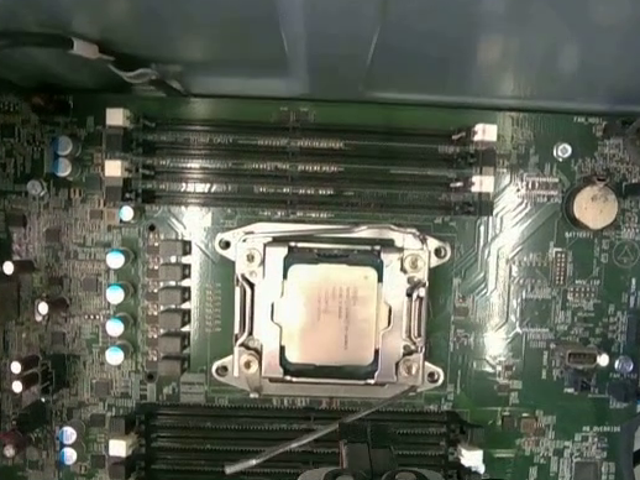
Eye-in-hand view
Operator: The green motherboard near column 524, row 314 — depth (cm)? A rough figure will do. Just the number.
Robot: 22
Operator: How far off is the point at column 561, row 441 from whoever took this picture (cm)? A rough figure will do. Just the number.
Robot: 22
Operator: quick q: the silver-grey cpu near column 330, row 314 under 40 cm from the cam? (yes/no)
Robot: Yes
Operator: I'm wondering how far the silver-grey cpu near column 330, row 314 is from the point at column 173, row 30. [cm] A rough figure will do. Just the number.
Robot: 12
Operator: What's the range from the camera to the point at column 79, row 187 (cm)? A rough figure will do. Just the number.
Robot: 22
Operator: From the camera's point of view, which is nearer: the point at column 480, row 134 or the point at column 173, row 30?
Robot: point at column 173, row 30
